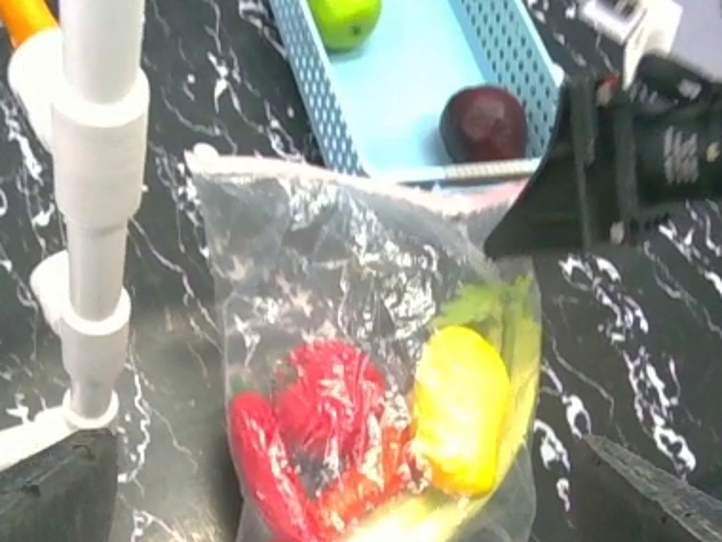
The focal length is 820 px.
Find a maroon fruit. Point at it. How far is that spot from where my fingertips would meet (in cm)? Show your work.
Where the fingertips would meet: pixel (339, 452), depth ≈ 14.9 cm
Maroon fruit: pixel (483, 120), depth ≈ 69.3 cm
Forward = object depth - fingertip depth = 69.3 - 14.9 = 54.4 cm
Right of the fingertips ≈ 11.3 cm
Down from the fingertips ≈ -21.4 cm
Total distance = sqrt(forward^2 + right^2 + down^2) = sqrt(54.4^2 + 11.3^2 + (-21.4)^2) = 59.5 cm
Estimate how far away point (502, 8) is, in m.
0.763
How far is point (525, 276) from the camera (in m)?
0.558
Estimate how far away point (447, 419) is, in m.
0.527
